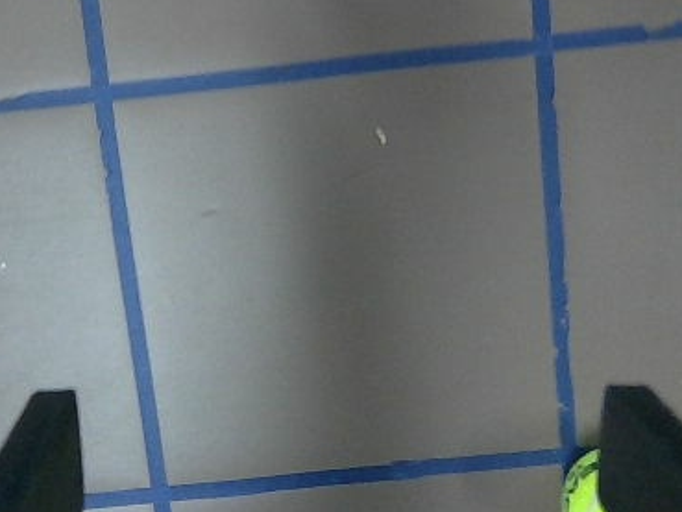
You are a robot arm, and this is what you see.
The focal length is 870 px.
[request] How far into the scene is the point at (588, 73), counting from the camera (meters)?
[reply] 0.471 m
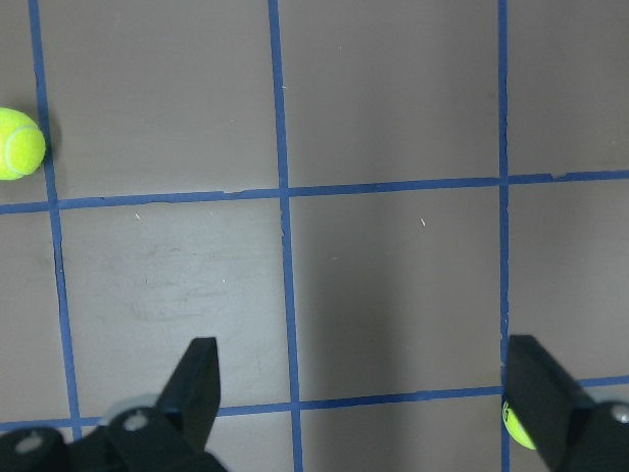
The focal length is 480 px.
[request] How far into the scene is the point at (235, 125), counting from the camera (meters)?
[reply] 0.497 m
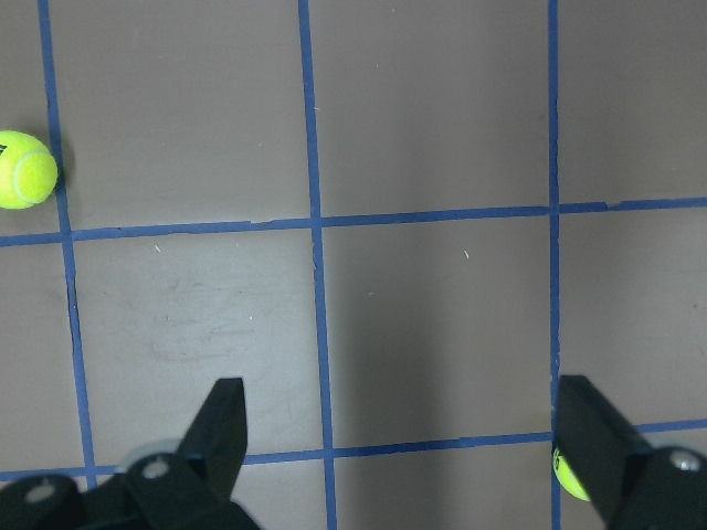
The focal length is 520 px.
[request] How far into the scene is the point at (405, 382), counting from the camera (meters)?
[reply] 0.528 m
